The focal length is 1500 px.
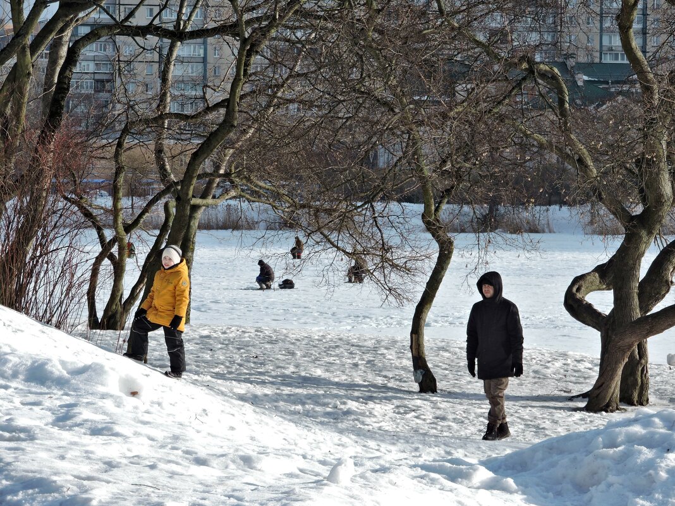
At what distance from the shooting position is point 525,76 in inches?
675

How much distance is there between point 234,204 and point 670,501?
62.4m

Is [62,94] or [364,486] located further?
[62,94]

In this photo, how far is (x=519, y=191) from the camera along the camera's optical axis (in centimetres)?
2098

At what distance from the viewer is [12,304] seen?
17250 millimetres

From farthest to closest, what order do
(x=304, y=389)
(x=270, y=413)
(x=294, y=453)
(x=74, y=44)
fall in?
(x=74, y=44) > (x=304, y=389) > (x=270, y=413) > (x=294, y=453)

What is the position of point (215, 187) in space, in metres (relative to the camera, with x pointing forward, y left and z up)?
(26.23, 2.13, 1.14)

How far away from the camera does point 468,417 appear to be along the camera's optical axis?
52.4ft

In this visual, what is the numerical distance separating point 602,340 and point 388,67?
5.16 metres

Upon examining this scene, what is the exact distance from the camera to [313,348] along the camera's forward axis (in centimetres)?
2308

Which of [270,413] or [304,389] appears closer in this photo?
[270,413]

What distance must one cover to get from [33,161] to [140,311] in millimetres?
2643

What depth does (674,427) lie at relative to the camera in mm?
9523

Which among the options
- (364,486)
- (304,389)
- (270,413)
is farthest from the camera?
(304,389)

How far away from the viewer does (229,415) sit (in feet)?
41.0

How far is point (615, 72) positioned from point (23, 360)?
71308 mm

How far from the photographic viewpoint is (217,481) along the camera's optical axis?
768 centimetres

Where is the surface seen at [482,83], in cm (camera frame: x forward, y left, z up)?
(1527, -147, 172)

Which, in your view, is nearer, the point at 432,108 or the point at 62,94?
the point at 432,108

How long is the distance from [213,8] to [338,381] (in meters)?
9.25

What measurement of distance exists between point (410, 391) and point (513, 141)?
3264 mm

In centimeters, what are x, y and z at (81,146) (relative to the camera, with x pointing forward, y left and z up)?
(1894, 323, 134)

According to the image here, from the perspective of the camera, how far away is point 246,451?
9273mm
